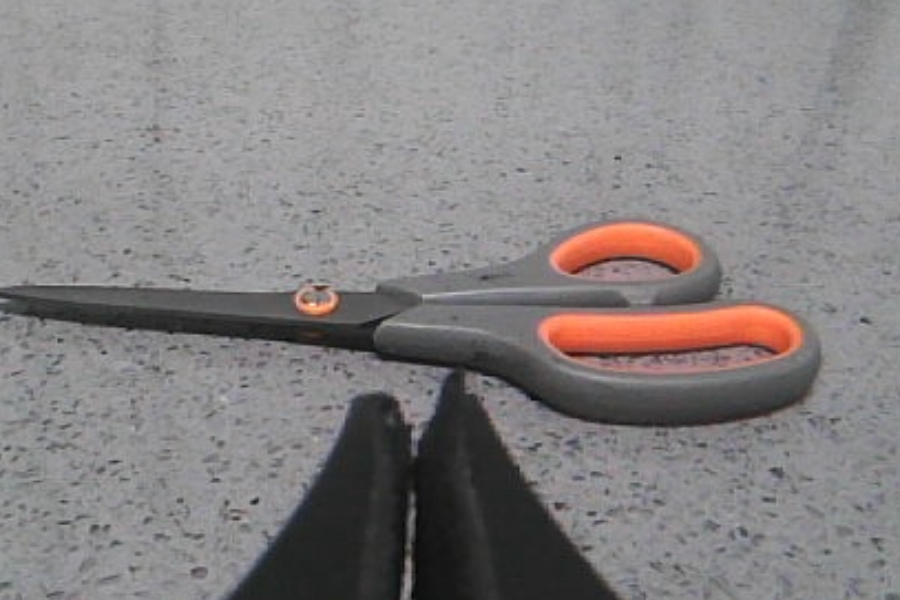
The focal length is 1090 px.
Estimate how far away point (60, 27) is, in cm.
45.7
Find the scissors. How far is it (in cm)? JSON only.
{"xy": [441, 317], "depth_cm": 25.8}
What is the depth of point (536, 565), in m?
0.080
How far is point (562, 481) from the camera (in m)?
0.226
